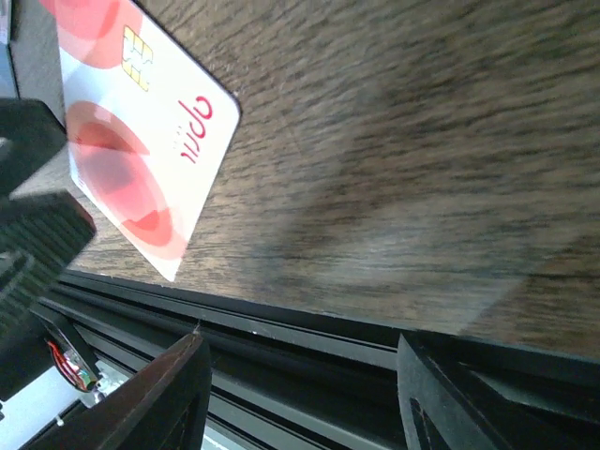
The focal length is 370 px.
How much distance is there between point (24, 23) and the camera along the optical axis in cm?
9.8

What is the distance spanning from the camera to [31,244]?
8.3 centimetres

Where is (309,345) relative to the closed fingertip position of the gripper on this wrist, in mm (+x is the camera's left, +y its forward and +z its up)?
(-3, 33, -8)

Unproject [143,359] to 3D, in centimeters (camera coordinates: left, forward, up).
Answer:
(9.3, 21.9, -8.1)

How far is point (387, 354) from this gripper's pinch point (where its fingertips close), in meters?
0.027

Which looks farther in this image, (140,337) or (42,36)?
(140,337)

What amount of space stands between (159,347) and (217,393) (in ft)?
0.135

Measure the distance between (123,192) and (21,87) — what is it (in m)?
0.052

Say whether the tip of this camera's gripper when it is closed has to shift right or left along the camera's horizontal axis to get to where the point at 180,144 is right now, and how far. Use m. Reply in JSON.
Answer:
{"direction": "left", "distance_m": 0.029}

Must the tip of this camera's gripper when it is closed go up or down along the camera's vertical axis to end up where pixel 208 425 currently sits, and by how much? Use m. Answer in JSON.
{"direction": "down", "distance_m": 0.077}

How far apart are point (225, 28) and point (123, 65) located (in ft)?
0.113

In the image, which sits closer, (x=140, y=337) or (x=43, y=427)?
(x=140, y=337)

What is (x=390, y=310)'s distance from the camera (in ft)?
0.241

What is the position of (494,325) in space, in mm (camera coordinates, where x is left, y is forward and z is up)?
(-33, 61, -17)

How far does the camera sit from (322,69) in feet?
0.178

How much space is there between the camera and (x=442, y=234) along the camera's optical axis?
0.188 ft

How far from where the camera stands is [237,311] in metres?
0.144

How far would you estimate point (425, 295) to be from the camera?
0.066 meters

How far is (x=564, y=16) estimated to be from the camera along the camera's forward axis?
36 millimetres

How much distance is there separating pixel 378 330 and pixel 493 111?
0.241 ft

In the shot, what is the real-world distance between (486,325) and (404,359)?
3.3cm

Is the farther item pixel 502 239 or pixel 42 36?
pixel 42 36

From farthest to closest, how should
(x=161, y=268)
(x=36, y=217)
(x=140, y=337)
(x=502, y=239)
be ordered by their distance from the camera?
(x=140, y=337) → (x=161, y=268) → (x=36, y=217) → (x=502, y=239)

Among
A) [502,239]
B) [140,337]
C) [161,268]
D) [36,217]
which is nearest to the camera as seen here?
[502,239]

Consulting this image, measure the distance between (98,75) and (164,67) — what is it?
2.7 cm

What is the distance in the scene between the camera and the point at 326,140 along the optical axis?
6.1cm

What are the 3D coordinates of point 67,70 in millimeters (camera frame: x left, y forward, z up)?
(62, 98, 42)
